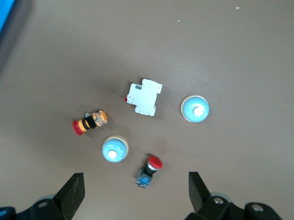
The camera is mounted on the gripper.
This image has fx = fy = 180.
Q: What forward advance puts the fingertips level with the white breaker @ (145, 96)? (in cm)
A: approximately 23.5 cm
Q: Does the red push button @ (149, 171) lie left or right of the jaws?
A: right
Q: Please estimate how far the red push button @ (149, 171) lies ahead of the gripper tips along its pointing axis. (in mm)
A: approximately 252 mm
